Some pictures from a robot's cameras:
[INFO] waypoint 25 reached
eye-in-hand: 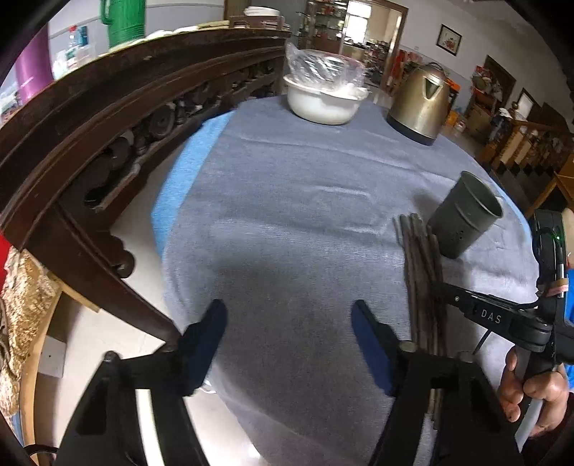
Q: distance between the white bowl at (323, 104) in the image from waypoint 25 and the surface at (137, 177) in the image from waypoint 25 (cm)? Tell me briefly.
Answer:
Straight line: 35.4 cm.
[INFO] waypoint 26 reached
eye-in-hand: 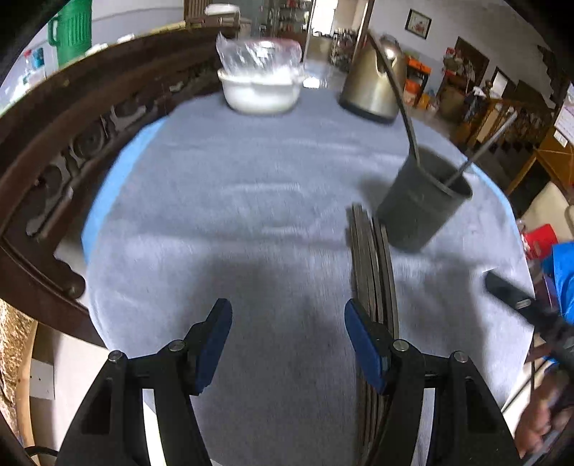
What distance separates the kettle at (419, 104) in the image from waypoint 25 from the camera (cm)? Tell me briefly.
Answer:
It's about 37.7 cm away.
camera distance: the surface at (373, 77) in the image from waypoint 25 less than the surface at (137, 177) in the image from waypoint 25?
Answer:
no
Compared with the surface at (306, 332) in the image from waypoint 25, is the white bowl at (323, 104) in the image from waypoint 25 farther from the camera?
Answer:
yes
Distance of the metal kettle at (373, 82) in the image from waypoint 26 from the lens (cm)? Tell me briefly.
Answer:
Its depth is about 36.5 cm.
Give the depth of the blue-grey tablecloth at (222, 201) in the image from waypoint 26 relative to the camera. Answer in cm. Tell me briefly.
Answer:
Close to 24.7 cm.
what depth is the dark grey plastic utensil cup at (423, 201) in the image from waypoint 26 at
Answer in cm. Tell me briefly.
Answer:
Roughly 18.4 cm from the viewpoint.
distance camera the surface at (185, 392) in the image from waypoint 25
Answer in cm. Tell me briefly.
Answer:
About 5.9 cm from the camera.
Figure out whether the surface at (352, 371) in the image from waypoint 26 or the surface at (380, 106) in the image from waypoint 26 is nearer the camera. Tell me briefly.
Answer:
the surface at (352, 371) in the image from waypoint 26
